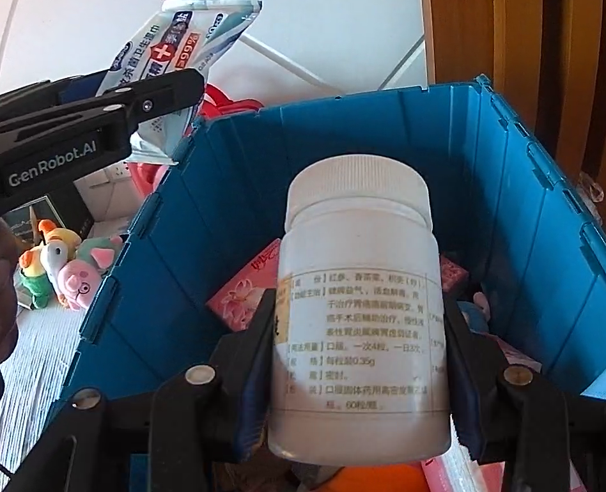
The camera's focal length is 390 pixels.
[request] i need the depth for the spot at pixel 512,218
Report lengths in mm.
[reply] Maybe 370 millimetres.
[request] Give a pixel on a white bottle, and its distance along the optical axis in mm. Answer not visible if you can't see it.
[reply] 363,330, 83 millimetres
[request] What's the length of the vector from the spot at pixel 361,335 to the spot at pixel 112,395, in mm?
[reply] 271 millimetres or so.
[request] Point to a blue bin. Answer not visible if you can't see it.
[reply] 536,215
